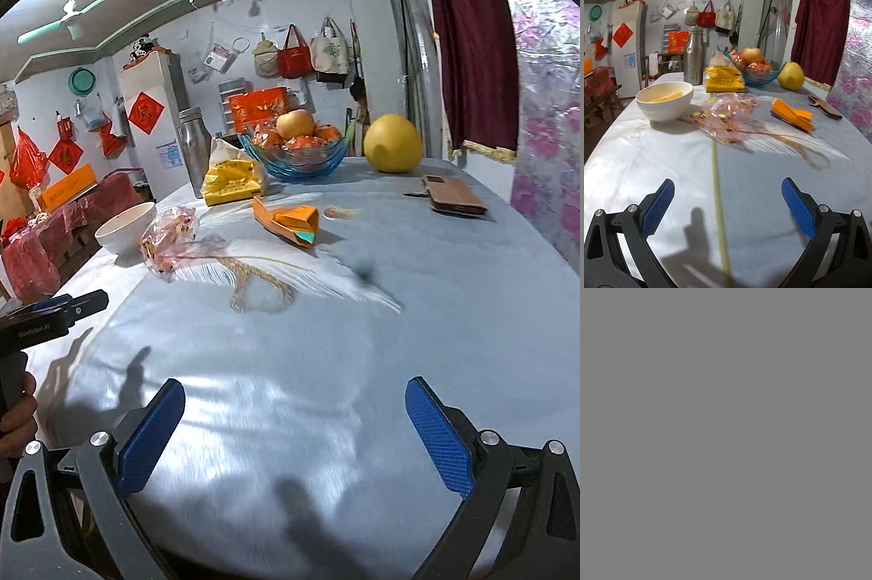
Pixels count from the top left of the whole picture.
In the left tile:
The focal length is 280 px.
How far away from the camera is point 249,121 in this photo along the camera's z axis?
6.074 ft

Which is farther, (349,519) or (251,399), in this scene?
(251,399)

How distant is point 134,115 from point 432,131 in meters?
2.724

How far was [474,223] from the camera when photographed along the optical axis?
31.4 cm

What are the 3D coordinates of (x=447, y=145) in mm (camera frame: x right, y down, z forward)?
(653, -620, 901)

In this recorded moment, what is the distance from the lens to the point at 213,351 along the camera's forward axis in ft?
0.701

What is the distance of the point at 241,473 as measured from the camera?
13.3cm

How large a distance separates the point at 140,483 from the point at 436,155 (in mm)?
2543

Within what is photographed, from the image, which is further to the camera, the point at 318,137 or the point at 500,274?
the point at 318,137

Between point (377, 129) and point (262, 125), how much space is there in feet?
0.830

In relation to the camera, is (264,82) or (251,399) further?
(264,82)

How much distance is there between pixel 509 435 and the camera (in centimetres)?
11.0

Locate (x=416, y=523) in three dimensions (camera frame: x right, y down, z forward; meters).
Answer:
(0.064, 0.119, 0.091)

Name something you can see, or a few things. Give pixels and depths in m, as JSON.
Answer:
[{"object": "brown wallet", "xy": [455, 197], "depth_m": 0.351}]

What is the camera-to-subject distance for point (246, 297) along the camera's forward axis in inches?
10.38

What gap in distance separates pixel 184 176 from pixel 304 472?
267.0 cm

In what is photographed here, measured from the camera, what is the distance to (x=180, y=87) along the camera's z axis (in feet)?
6.538

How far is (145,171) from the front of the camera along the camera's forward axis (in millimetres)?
2367
